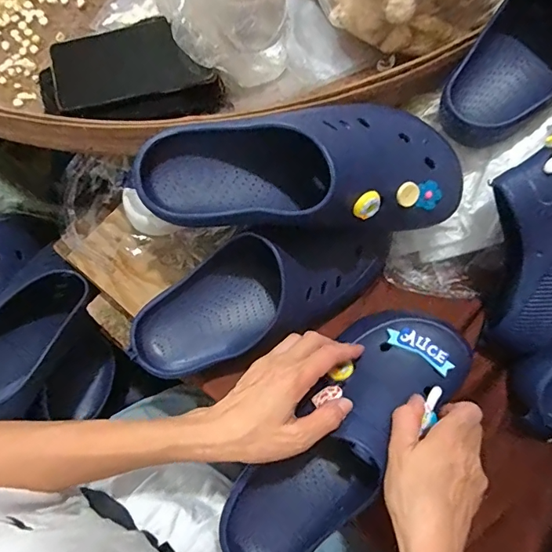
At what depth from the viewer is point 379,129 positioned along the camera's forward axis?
0.392m

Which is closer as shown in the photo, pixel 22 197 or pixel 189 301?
pixel 189 301

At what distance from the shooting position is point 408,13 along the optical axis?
17.27 inches

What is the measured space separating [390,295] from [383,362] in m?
0.098

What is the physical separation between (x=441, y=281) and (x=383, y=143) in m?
0.185

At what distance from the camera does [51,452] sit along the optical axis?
0.330 meters

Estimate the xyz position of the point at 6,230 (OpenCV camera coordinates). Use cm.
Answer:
(-36.2, -6.1, 60.8)

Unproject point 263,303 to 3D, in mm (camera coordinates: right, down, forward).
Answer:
(-13, 28, 468)

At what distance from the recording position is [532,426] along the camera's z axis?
468 millimetres

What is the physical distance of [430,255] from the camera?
1.634 feet

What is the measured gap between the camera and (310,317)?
44.2cm

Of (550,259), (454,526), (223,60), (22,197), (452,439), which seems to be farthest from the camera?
(22,197)

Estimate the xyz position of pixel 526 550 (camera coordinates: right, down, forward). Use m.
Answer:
(0.240, 0.263, 0.433)

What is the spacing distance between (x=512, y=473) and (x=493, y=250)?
8.90 inches

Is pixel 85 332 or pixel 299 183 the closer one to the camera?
pixel 299 183

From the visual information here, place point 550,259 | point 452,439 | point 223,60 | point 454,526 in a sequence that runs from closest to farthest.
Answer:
point 454,526
point 452,439
point 550,259
point 223,60

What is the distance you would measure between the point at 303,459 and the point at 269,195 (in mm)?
253

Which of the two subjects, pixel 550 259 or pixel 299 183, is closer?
pixel 550 259

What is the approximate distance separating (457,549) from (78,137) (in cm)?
46.0

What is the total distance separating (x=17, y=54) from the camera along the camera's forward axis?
1.755 feet

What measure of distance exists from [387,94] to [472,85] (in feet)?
0.278

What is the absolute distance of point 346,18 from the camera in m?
0.480

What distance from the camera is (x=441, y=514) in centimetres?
30.9
